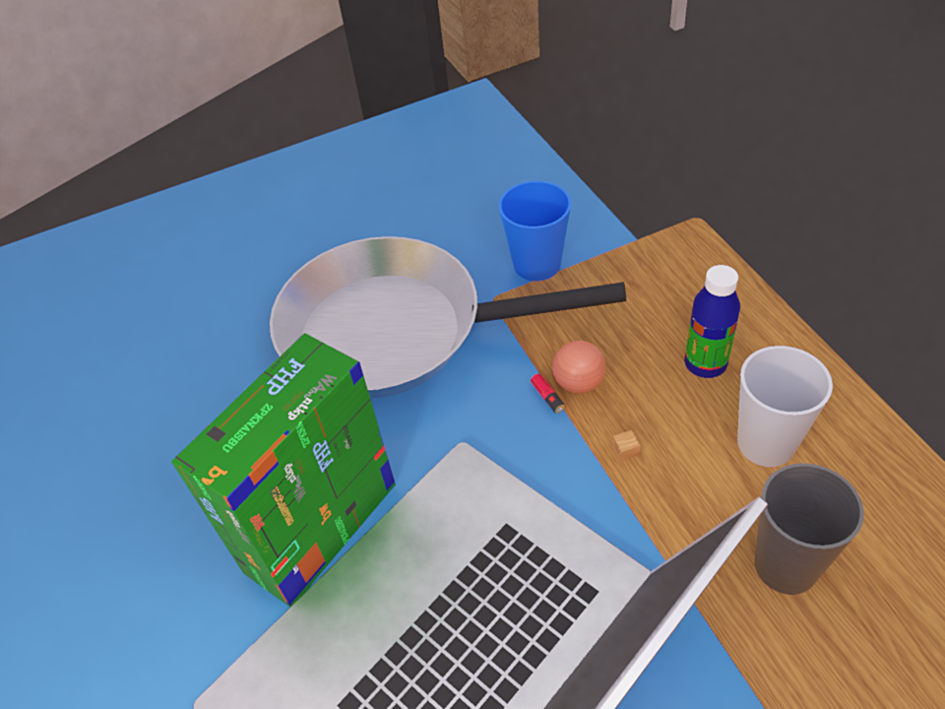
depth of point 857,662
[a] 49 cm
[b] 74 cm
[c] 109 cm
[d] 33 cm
[b] 74 cm
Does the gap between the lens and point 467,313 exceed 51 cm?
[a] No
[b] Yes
[b] Yes
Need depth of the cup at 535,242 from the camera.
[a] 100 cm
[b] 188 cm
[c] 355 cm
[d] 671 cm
[a] 100 cm
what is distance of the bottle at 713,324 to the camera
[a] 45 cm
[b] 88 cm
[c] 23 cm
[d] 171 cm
[b] 88 cm
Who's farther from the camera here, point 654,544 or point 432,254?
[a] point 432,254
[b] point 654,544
[a] point 432,254
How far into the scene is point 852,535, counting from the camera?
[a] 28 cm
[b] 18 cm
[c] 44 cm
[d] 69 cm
[d] 69 cm
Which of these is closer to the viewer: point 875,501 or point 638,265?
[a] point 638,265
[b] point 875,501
[b] point 875,501
